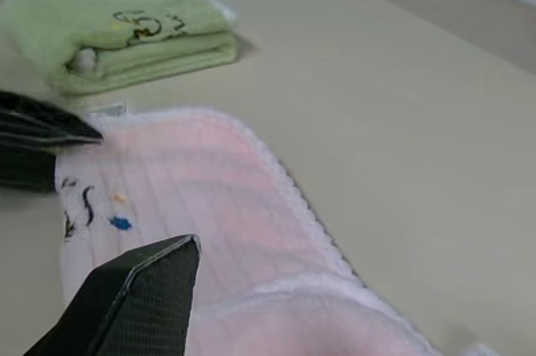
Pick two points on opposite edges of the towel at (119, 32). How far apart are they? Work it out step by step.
Physical size ≈ 16.1 cm
Edge pixels: (16, 44), (234, 19)
Size in the image = √((234 − 16)² + (44 − 19)²) = 219 px
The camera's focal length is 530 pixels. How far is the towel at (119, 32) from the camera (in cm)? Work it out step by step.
Depth = focal length × physical size ÷ size in the image = 530 × 16.1 ÷ 219 = 39.0 cm
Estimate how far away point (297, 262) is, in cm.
25.9
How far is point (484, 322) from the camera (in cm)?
23.8
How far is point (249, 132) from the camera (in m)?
0.347
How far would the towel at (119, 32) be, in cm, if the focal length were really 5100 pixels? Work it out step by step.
Depth = focal length × physical size ÷ size in the image = 5100 × 16.1 ÷ 219 = 374.9 cm
